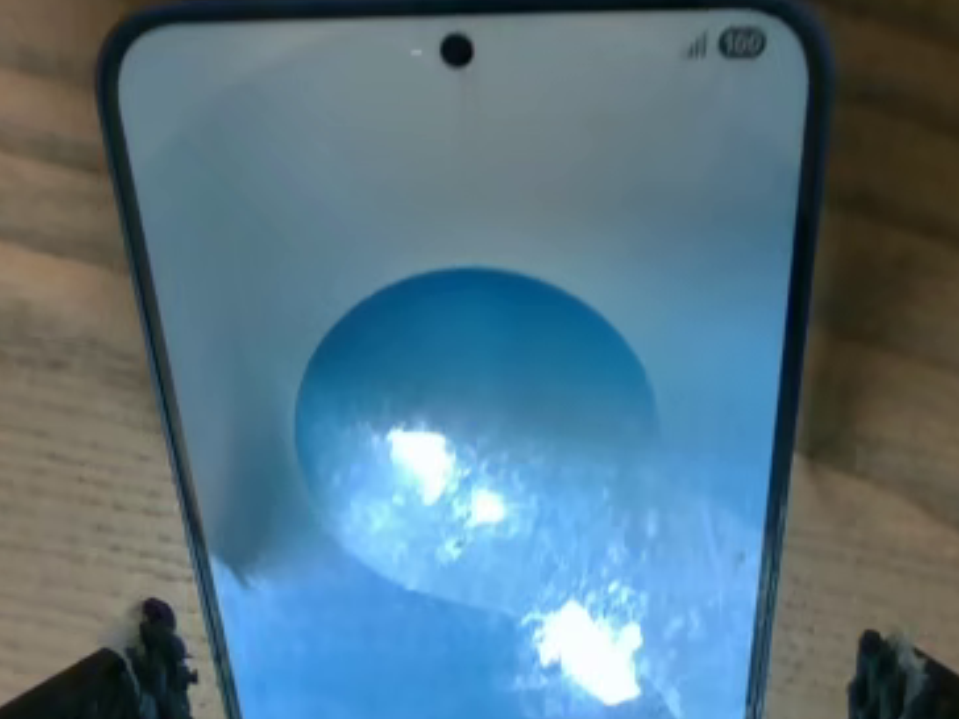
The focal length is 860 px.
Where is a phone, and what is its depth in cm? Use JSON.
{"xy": [470, 193], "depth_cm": 9.0}
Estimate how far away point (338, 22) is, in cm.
8.4
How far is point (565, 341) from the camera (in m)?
0.096
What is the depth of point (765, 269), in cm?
9.3
